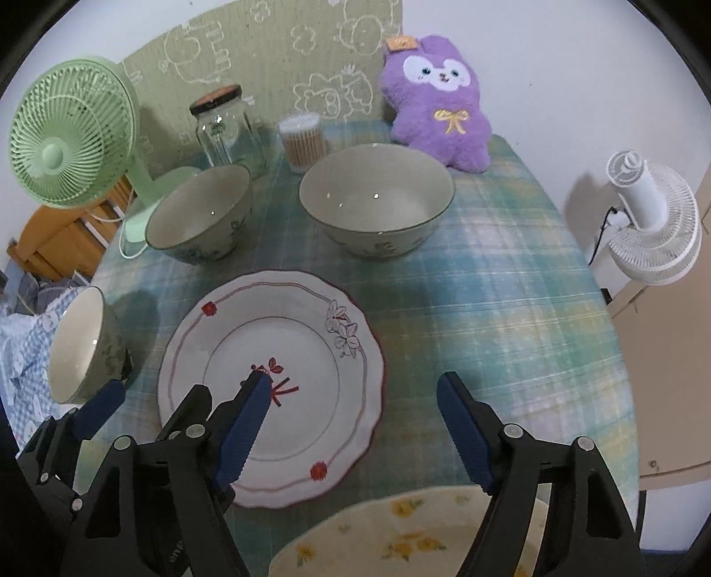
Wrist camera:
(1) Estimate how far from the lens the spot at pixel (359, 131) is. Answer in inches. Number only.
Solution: 14.9
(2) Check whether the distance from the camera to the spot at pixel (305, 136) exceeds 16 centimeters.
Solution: Yes.
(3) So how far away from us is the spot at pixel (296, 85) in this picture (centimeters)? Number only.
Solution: 32.3
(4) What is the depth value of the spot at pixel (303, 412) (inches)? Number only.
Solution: 7.4
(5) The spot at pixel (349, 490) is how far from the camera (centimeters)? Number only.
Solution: 15.7
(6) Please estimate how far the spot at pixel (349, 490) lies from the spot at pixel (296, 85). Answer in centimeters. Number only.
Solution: 50.8
